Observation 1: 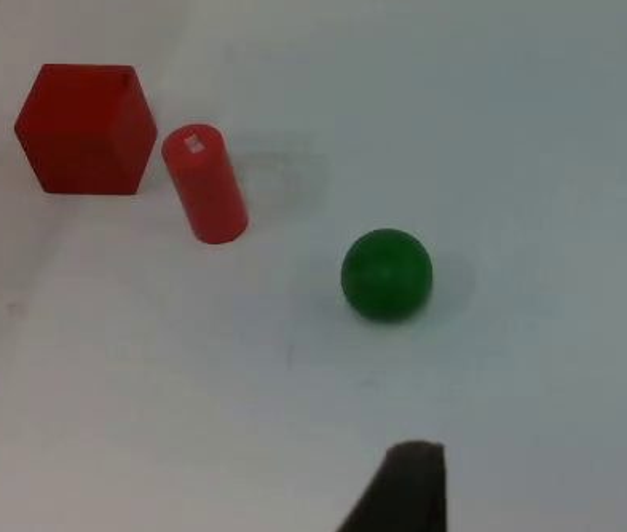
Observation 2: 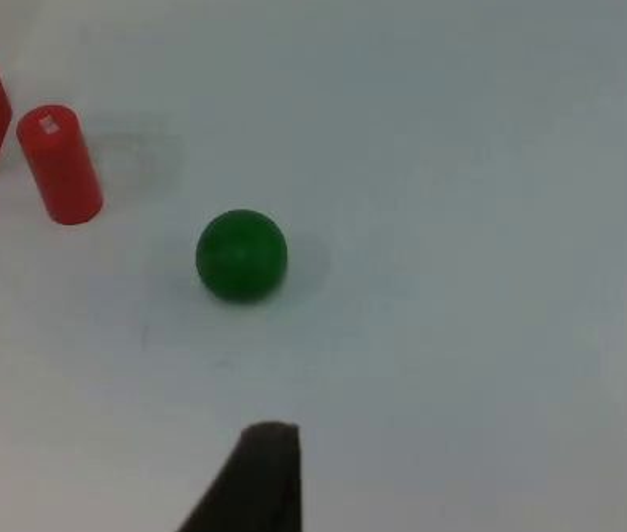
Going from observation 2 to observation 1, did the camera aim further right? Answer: No
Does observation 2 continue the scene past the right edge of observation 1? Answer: Yes
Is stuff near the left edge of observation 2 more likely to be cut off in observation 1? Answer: No
